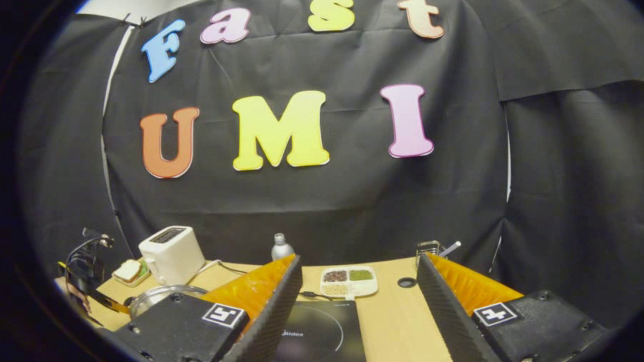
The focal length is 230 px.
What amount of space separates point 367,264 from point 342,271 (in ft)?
0.287

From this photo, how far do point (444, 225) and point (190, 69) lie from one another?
4.218ft

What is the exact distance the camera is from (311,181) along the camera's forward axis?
0.818 m

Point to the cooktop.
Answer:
(318, 346)

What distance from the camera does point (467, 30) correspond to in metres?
0.659

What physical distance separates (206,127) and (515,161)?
122.6 cm

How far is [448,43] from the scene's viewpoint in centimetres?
67.4

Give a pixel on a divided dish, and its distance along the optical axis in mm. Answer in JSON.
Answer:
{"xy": [347, 279], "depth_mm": 609}

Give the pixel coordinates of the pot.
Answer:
[161, 293]

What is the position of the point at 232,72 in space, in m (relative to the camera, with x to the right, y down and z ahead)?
(-0.382, -0.484, 0.774)

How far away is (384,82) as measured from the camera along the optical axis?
29.75 inches

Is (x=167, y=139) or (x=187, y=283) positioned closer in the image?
(x=187, y=283)

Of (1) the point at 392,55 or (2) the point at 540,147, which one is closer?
(2) the point at 540,147

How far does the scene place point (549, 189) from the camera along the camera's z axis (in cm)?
48.1

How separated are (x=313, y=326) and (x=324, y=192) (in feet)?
1.710

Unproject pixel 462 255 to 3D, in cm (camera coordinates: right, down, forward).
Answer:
(57.2, 36.8, 77.7)

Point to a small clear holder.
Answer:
(430, 248)

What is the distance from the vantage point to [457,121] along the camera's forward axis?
72.6 centimetres

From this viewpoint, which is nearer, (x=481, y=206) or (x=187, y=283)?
(x=187, y=283)

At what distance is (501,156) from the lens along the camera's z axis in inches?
27.40

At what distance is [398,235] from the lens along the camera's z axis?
2.627ft
